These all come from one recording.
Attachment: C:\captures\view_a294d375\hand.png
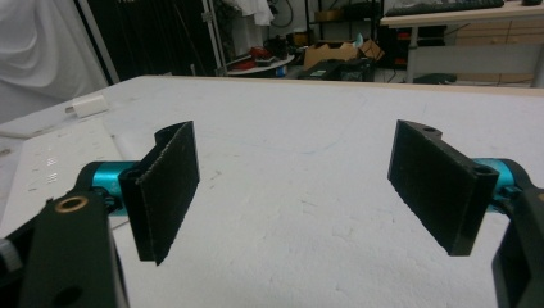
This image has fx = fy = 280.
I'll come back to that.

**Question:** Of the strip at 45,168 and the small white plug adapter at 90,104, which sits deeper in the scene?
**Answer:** the small white plug adapter

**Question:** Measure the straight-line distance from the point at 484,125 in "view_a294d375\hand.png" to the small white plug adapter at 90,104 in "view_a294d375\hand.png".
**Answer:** 57 cm

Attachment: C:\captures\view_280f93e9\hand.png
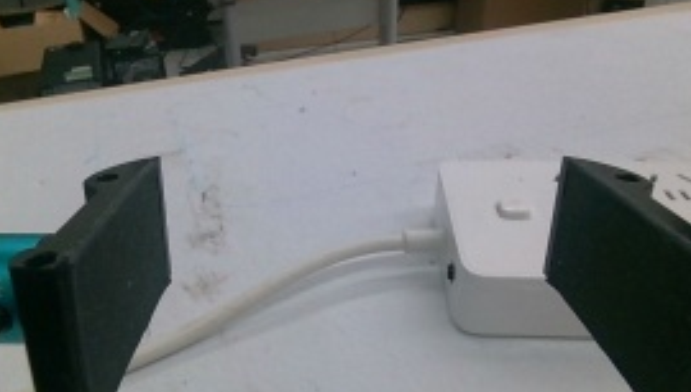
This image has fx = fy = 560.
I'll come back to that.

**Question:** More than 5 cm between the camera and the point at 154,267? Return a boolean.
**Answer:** true

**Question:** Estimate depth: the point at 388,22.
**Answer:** 201 cm

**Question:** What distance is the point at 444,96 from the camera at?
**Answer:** 42 cm

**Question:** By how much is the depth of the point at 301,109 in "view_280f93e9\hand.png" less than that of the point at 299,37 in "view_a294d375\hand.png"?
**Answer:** 280 cm

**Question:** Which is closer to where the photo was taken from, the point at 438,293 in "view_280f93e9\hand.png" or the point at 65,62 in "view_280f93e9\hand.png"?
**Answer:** the point at 438,293 in "view_280f93e9\hand.png"

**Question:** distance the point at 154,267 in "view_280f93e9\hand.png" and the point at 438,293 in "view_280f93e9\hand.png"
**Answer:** 16 cm

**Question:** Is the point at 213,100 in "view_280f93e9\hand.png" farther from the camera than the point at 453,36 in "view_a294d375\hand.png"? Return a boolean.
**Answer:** false

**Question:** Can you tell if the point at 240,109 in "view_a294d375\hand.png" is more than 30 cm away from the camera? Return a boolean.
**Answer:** true

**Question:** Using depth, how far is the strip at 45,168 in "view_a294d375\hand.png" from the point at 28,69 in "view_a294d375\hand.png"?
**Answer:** 163 cm

